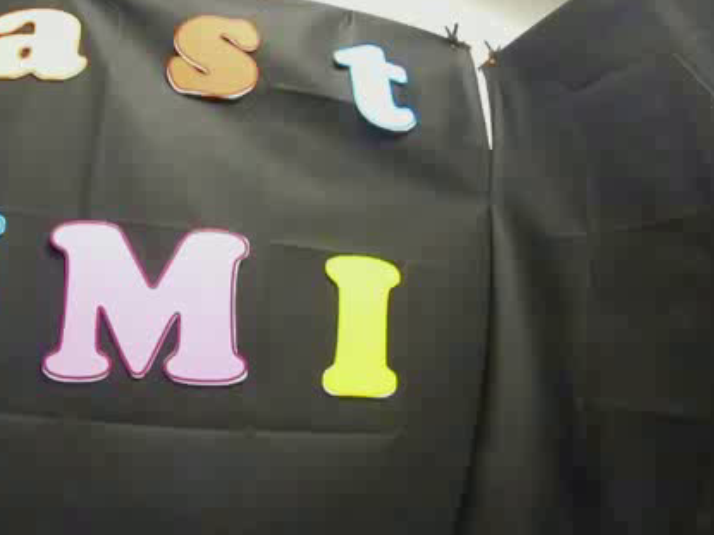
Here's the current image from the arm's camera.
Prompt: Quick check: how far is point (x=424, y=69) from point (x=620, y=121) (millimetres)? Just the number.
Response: 616

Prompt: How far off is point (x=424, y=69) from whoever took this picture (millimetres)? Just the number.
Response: 1488

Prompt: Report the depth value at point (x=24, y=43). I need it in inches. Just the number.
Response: 40.3

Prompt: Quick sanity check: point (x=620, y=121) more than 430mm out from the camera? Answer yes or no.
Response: yes

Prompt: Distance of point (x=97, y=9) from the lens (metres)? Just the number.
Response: 1.136

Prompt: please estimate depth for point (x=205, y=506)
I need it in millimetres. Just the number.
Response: 838

